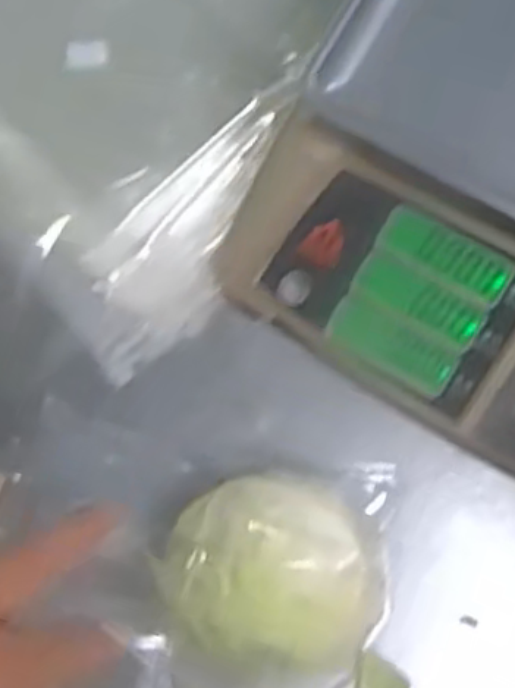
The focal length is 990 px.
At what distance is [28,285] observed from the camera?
0.608 metres

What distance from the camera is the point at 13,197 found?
0.625 metres

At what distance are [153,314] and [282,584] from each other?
19.0 centimetres

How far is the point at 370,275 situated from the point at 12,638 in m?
0.312

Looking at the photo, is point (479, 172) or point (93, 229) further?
point (93, 229)

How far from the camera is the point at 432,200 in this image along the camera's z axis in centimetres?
54.0

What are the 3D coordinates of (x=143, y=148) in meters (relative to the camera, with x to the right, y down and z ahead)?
(-0.074, -0.126, 0.628)

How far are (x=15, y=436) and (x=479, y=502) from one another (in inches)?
10.69

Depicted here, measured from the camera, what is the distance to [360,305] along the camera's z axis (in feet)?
1.869

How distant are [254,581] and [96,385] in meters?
0.168

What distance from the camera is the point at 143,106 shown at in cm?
63.1

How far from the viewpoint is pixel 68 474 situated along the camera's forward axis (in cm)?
58.7

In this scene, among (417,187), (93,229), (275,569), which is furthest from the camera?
(93,229)

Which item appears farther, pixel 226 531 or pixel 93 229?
pixel 93 229

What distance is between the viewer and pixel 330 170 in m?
0.550

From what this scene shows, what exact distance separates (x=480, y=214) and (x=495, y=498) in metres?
0.164

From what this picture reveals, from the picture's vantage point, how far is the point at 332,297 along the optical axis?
573mm

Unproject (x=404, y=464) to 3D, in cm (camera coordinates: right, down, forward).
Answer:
(8.4, 6.9, 58.7)

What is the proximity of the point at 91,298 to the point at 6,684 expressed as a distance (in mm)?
313

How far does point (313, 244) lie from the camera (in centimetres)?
56.5

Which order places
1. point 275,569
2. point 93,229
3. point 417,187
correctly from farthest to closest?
point 93,229 > point 417,187 > point 275,569

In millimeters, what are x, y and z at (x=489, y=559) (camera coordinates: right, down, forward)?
(131, 121, 583)

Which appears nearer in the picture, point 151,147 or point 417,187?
point 417,187
